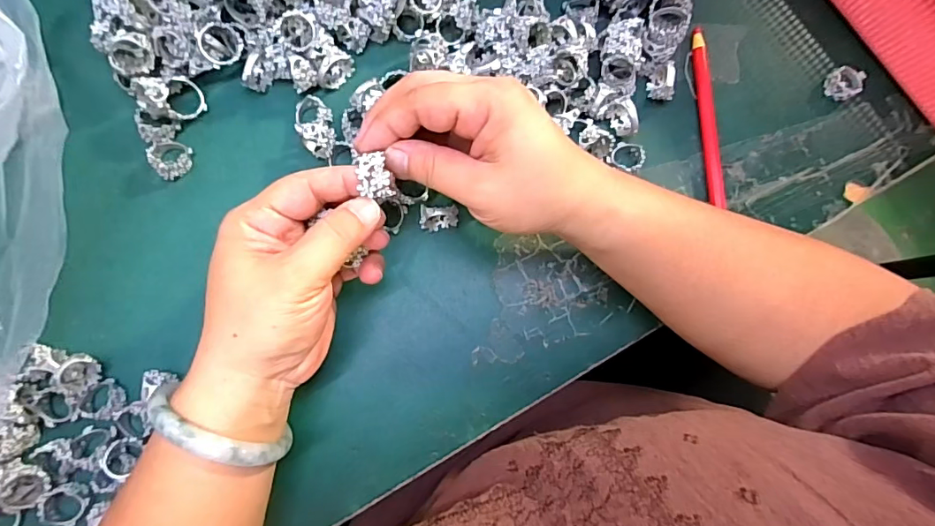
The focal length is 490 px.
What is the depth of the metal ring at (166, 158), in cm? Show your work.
Edge pixels: (146, 158), (193, 158)
True size ≈ 2.9 cm
Size in the image = 193 - 146 = 47 px
Depth = focal length * true size / size in the image = 490 * 2.9 / 47 = 30.2 cm
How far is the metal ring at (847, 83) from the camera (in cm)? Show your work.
Edge pixels: (822, 84), (864, 84)
True size ≈ 2.9 cm
Size in the image = 864 - 822 = 42 px
Depth = focal length * true size / size in the image = 490 * 2.9 / 42 = 33.8 cm
